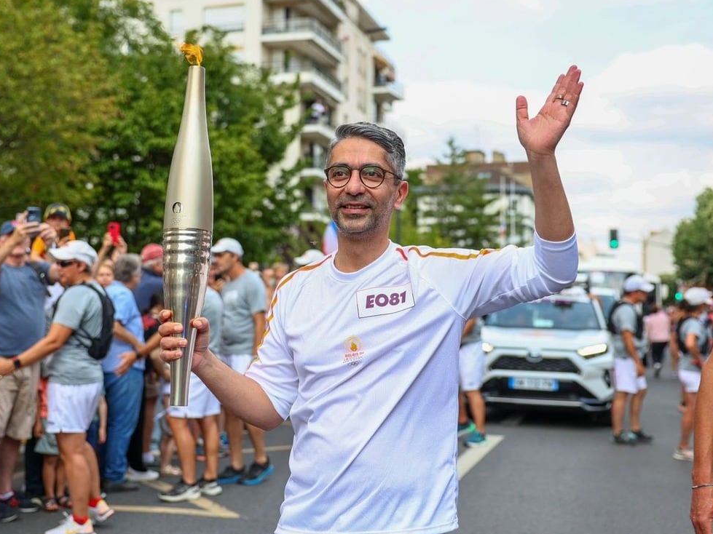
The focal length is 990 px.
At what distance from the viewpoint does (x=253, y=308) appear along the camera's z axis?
914 cm

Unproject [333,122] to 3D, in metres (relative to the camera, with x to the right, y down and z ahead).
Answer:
(-1.42, -8.78, 60.12)

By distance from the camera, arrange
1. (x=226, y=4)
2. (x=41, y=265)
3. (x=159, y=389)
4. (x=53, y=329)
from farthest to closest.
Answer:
1. (x=226, y=4)
2. (x=159, y=389)
3. (x=41, y=265)
4. (x=53, y=329)

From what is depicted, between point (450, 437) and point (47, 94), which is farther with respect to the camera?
point (47, 94)

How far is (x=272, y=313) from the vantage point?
3.14 meters

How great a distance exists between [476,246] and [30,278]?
6546 cm

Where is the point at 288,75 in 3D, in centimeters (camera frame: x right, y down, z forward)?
(-384, -1076, 5545)

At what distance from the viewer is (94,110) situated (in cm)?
2227

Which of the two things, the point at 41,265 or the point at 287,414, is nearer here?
the point at 287,414

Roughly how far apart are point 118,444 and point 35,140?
13613 mm

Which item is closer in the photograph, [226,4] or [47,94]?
[47,94]

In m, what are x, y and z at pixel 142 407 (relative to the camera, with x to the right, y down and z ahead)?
(-1.98, 1.30, 9.23)

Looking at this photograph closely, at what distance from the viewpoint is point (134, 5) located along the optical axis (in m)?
35.9

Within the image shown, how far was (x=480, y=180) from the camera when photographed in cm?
7330

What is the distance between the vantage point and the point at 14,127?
20051 millimetres

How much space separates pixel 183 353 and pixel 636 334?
968 centimetres

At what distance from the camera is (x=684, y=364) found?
10377 millimetres

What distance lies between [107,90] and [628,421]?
1724 cm

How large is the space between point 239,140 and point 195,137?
97.1 ft

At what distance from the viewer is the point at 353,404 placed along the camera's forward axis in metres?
2.80

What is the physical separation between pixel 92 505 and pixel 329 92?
5210 cm

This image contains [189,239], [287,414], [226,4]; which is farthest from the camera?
[226,4]

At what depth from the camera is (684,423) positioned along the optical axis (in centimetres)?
1063
